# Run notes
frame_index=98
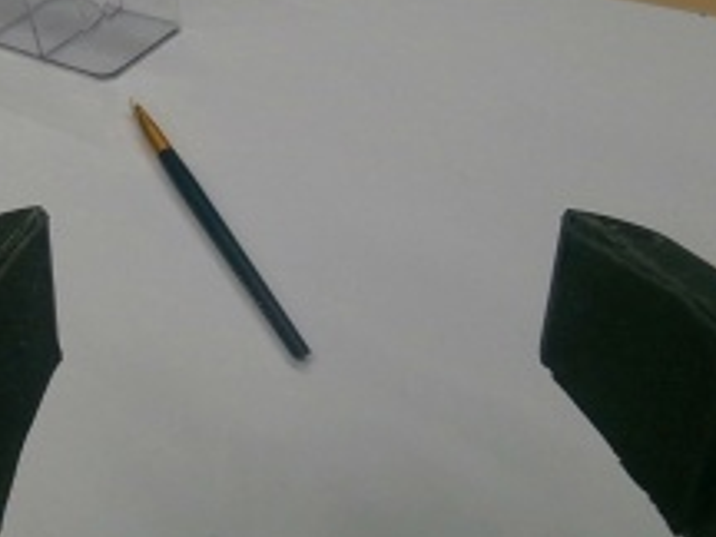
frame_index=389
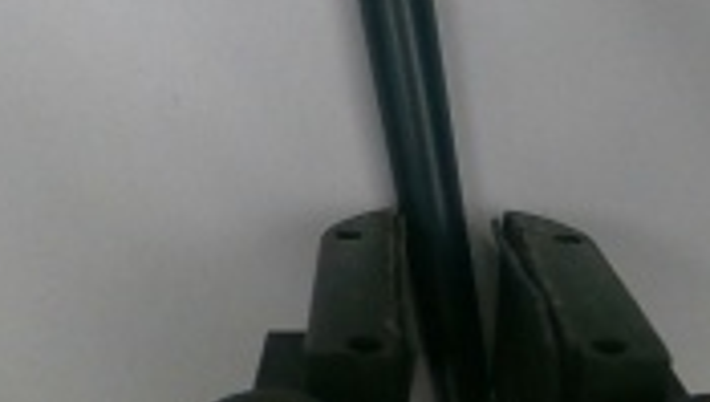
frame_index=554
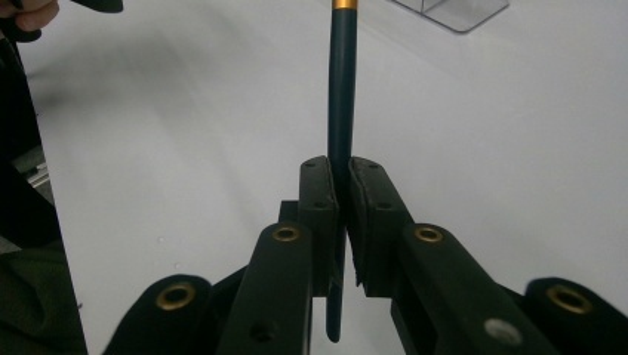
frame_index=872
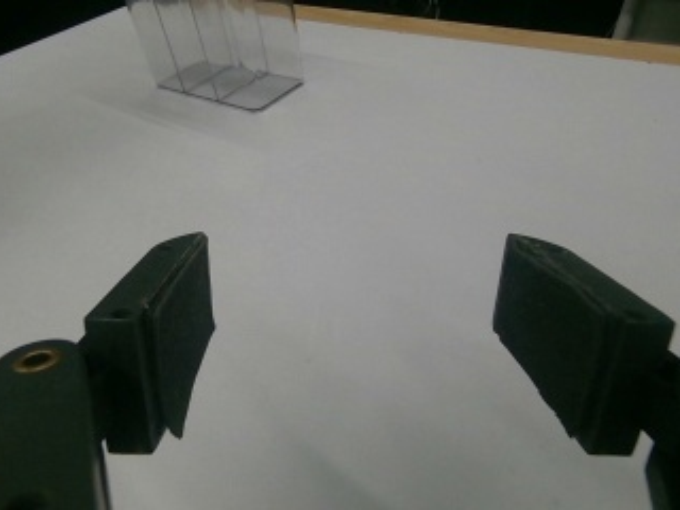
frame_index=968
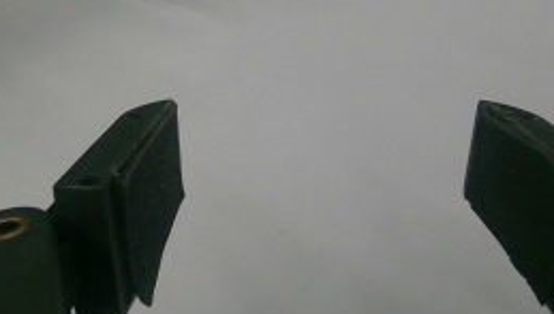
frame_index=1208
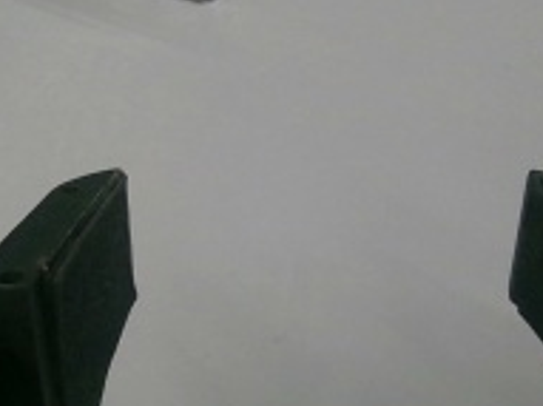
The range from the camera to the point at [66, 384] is 8 centimetres.
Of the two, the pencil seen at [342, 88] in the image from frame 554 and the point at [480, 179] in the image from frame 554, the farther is the point at [480, 179] in the image from frame 554.
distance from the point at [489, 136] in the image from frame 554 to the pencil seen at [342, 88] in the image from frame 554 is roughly 15 centimetres
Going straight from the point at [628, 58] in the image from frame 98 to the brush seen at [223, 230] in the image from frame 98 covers 20 centimetres.
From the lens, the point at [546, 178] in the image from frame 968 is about 8 centimetres away.
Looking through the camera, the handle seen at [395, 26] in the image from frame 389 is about 10 centimetres away.
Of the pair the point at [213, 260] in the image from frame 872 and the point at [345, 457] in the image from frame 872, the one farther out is the point at [213, 260] in the image from frame 872.
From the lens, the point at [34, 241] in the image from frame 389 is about 11 centimetres away.
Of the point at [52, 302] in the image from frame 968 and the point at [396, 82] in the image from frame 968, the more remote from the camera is the point at [396, 82] in the image from frame 968.
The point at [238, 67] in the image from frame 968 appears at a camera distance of 26 centimetres.
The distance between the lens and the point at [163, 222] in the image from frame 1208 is 22 centimetres.
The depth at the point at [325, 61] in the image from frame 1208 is 28 centimetres.
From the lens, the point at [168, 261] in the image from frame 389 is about 11 centimetres away.
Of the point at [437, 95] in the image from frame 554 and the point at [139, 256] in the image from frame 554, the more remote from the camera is the point at [437, 95] in the image from frame 554.
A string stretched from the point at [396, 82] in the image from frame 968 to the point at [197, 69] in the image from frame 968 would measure 11 centimetres.
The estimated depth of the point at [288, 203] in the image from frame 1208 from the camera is 22 centimetres.
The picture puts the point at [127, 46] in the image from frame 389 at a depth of 10 centimetres.
